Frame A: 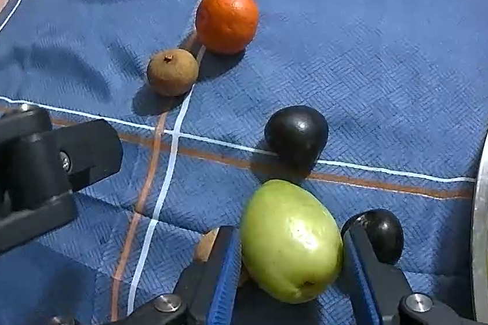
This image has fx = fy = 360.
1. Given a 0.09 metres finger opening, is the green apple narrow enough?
yes
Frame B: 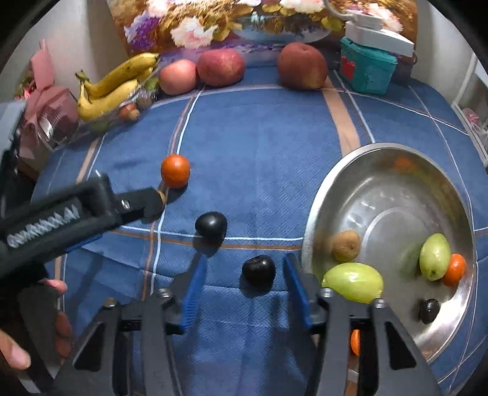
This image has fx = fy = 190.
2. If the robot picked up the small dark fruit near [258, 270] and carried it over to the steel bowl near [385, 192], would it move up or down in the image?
up
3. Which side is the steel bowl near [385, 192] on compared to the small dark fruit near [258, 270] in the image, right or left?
right
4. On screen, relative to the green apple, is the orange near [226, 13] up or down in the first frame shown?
up
